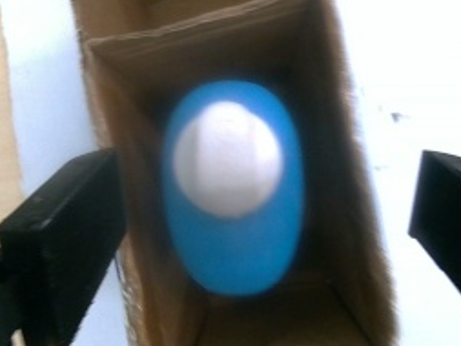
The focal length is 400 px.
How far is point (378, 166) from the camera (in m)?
0.304
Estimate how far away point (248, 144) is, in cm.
11.2
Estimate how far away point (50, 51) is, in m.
0.335
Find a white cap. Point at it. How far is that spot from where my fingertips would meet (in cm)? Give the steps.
Where the fingertips would meet: pixel (263, 184), depth ≈ 11.4 cm
White cap: pixel (226, 159), depth ≈ 11.2 cm
Forward = object depth − fingertip depth = 11.2 − 11.4 = -0.2 cm
Right of the fingertips ≈ -1.0 cm
Down from the fingertips ≈ -0.7 cm
Distance = √(forward² + right² + down²) = √((-0.2)² + (-1.0)² + (-0.7)²) = 1.2 cm
